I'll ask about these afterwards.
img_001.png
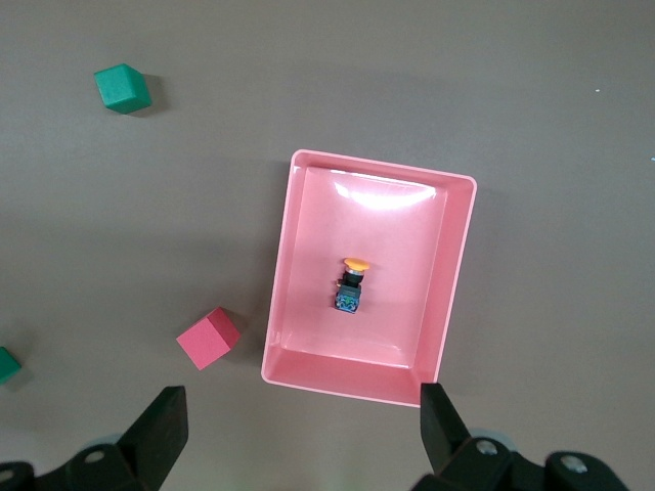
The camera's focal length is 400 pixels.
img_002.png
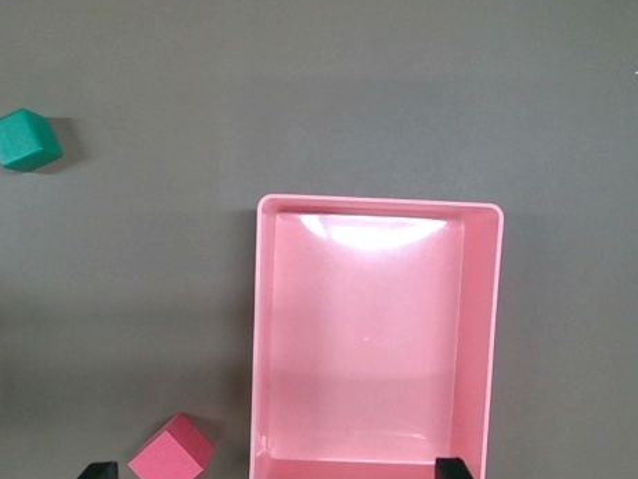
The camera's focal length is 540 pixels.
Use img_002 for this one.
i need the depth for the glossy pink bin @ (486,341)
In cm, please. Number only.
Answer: 54.1
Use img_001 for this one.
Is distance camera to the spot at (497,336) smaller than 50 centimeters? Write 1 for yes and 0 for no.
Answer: 0
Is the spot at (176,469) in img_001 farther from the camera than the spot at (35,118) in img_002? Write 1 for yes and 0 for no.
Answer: 1
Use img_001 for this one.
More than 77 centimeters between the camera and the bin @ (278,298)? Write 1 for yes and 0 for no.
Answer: 0
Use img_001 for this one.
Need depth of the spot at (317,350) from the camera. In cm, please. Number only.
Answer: 64.2
